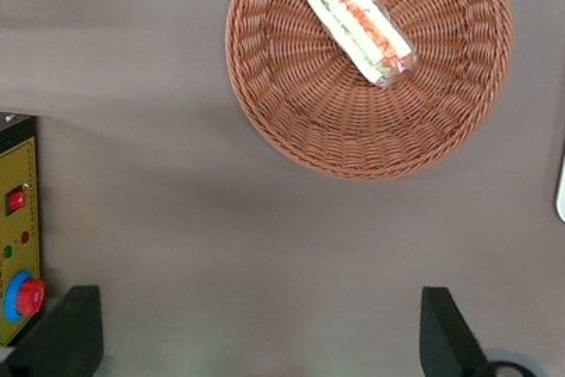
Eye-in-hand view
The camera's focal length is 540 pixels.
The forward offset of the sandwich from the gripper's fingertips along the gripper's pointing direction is 364 millimetres.
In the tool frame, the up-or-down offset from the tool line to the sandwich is 85 millimetres up.
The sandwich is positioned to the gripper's right.
